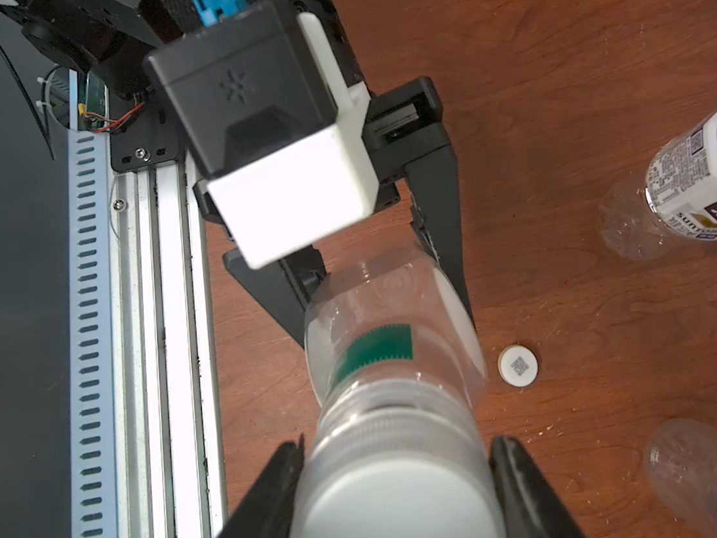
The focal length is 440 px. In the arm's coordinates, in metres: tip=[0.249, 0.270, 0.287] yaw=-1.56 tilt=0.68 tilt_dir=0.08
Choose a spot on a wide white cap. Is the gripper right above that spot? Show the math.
Wide white cap: at (399, 529)
Where the gripper would land: (404, 468)
Error right in the image: about 0.001 m
Error up in the image: about -0.003 m
Image right, in the arm's axes = (cos(yaw), sin(yaw)) = (cos(-1.56), sin(-1.56)) = (0.011, -1.000)
Image up, in the arm's axes = (-sin(yaw), cos(yaw)) = (1.000, 0.011)
Move = error right * image right + error up * image up = 0.001 * (0.011, -1.000) + (-0.003) * (1.000, 0.011) = (-0.003, -0.001) m
Target = tip + move = (0.249, 0.270) + (-0.003, -0.001) = (0.246, 0.269) m
Distance to move = sqrt((-0.003)^2 + (-0.001)^2) = 0.003 m
Lined up (within 0.02 m)? 0.003 < 0.02, so yes
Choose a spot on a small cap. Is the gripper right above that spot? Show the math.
Small cap: at (520, 367)
Where the gripper would land: (404, 468)
Error right in the image: about 0.081 m
Error up in the image: about -0.006 m (measured parallel to the ground, though from here the point appears above the landing spot)
Image right, in the arm's axes = (cos(yaw), sin(yaw)) = (cos(-1.56), sin(-1.56)) = (0.011, -1.000)
Image up, in the arm's axes = (-sin(yaw), cos(yaw)) = (1.000, 0.011)
Move = error right * image right + error up * image up = 0.081 * (0.011, -1.000) + (-0.006) * (1.000, 0.011) = (-0.005, -0.081) m
Target = tip + move = (0.249, 0.270) + (-0.005, -0.081) = (0.244, 0.189) m
Distance to move = sqrt((-0.005)^2 + (-0.081)^2) = 0.081 m
Lined up (within 0.02 m)? 0.081 >= 0.02, so no
